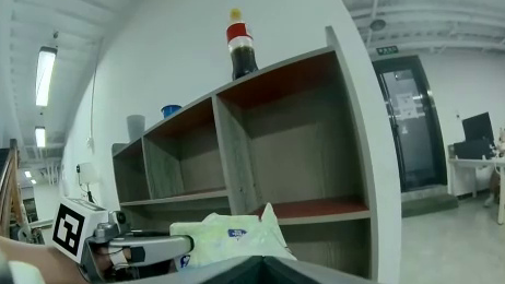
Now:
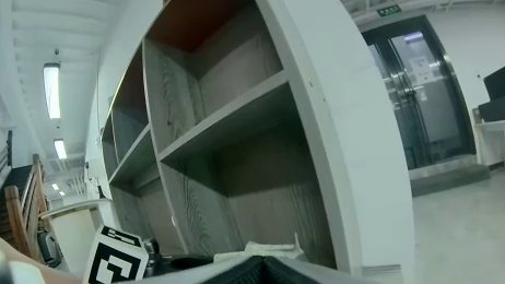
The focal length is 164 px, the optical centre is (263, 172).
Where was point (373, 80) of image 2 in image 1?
[394, 185]
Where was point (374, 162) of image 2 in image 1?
[383, 233]
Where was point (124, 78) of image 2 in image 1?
[171, 118]
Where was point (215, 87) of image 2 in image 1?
[272, 154]
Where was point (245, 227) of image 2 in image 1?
hidden
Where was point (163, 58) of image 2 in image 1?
[230, 119]
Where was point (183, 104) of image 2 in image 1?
[245, 167]
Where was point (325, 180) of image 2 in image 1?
[374, 263]
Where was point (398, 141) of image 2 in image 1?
[399, 223]
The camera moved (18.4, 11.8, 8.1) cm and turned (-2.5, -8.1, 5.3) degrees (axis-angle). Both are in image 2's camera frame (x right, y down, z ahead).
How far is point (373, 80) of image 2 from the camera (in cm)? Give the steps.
Match in image 1: (394, 185)
Lens distortion: too large to triangulate
Depth by eye ≈ 19.0 cm
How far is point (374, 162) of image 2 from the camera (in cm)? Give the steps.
Match in image 1: (383, 233)
Lens distortion: too large to triangulate
Depth by eye ≈ 20.9 cm
